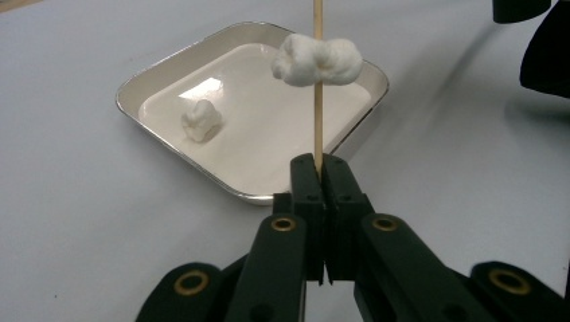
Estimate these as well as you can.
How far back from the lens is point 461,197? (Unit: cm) 16.9 centimetres
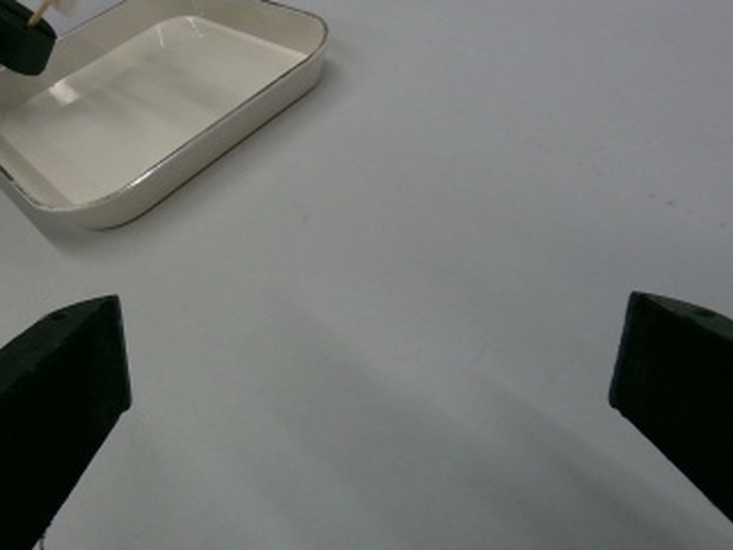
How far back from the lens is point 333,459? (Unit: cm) 12.4 centimetres
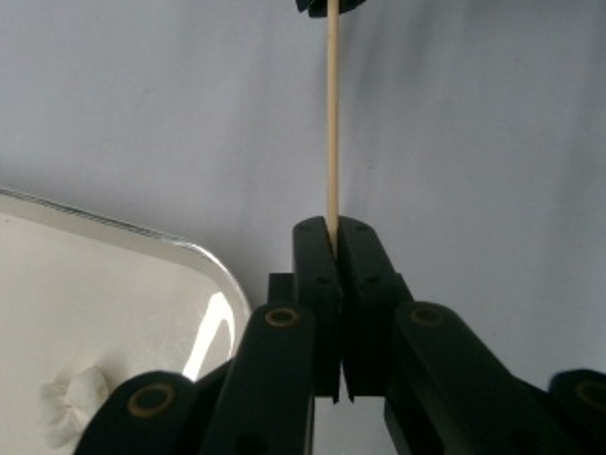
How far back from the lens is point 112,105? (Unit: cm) 14.8 centimetres
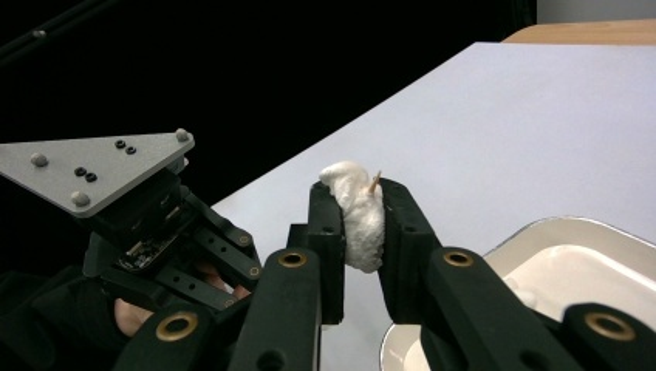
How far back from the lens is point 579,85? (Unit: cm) 32.0 centimetres
